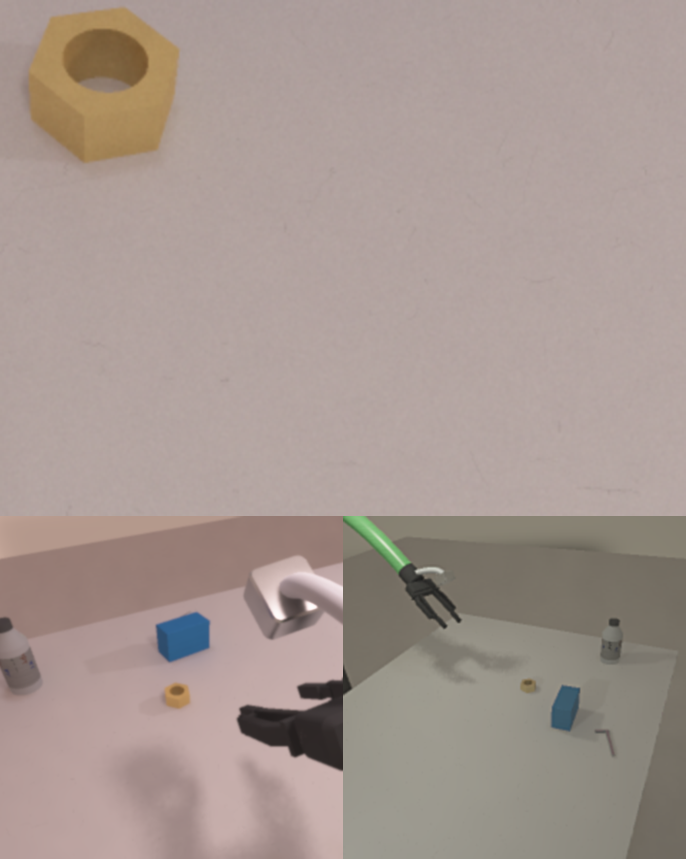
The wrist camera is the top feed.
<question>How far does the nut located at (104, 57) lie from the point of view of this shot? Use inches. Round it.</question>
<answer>13in.</answer>
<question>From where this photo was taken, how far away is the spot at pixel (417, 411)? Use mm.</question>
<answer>301mm.</answer>
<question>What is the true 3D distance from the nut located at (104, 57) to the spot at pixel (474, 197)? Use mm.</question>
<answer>120mm.</answer>
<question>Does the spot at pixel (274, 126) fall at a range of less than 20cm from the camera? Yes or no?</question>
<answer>No.</answer>
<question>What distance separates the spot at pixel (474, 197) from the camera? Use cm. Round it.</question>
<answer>35cm.</answer>
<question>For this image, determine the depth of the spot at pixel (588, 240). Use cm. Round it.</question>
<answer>35cm.</answer>
